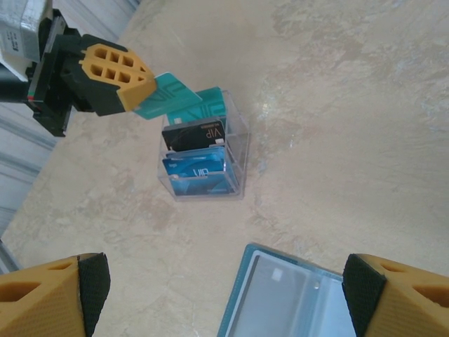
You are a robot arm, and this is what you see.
Prompt: What's the left-right and up-down distance between where the gripper is pointing and the thin teal card at pixel (175, 98), in m? Roughly is fine.
Response: Translate 0.05 meters to the left and 0.01 meters up.

Prompt: Is the gripper lined up with the blue card at pixel (196, 172) to within 0.04 meters?
Response: No.

Prompt: Please check if the fingers are aligned to the black card at pixel (193, 134) within 0.029 meters.
Response: No.

Prompt: How much reach is still needed along the approach axis to get level with the thin teal card at pixel (175, 98), in m? Roughly is fine.
Response: About 0.22 meters, forward only.

Prompt: Is the gripper going to be short of the blue card at pixel (196, 172) even after moving 0.1 meters in the direction it points?
Response: Yes.

Prompt: Can you tell how far the black card at pixel (193, 134) is from the camera, in m? Roughly is fine.
Response: Roughly 0.34 meters from the viewpoint.

